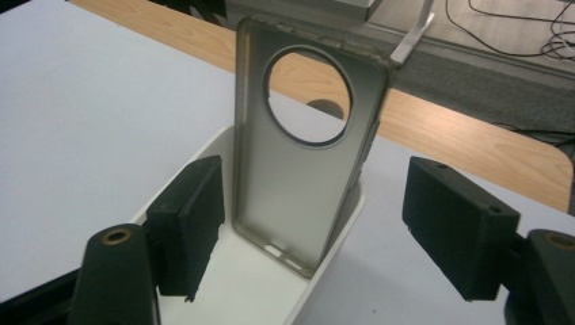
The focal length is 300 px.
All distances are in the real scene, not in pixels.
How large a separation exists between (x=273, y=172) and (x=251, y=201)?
38 mm

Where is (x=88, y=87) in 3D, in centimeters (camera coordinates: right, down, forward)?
(-24.7, -9.3, 36.5)

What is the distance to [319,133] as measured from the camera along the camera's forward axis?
30.6 centimetres

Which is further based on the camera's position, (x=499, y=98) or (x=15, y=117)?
(x=499, y=98)

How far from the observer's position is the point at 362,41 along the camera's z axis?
148.3cm

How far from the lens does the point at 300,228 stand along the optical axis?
202mm

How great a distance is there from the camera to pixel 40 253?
0.244 metres

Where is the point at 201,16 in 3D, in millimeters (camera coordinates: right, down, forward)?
(-436, -741, 1495)

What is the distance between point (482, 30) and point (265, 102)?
179.6 cm

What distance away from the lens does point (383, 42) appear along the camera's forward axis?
1.473 m

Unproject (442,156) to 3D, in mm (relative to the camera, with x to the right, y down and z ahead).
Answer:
(164, -6, 309)

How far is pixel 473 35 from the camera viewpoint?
1.478 m

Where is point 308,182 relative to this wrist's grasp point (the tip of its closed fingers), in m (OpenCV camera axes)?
(0.004, 0.006, 0.065)

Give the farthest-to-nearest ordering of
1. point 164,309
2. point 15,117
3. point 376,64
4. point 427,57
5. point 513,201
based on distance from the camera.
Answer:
point 427,57
point 15,117
point 513,201
point 164,309
point 376,64

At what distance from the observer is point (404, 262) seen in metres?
0.226

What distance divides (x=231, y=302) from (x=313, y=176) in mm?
116

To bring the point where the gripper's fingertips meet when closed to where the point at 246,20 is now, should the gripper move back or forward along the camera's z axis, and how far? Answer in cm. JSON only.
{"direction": "forward", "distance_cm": 2.8}

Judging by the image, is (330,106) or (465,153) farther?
(330,106)

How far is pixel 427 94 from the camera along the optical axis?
1.253m

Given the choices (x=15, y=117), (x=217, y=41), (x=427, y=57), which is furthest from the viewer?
(x=427, y=57)

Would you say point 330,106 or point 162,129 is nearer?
point 162,129

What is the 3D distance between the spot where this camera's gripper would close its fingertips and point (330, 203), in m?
0.067

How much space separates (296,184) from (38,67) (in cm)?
42.0

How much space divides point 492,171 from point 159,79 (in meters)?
0.391

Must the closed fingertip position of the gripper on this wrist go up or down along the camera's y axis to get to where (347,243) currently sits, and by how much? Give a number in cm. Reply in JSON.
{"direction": "down", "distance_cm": 5.9}

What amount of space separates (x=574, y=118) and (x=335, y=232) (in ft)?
4.889

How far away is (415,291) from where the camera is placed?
214 millimetres
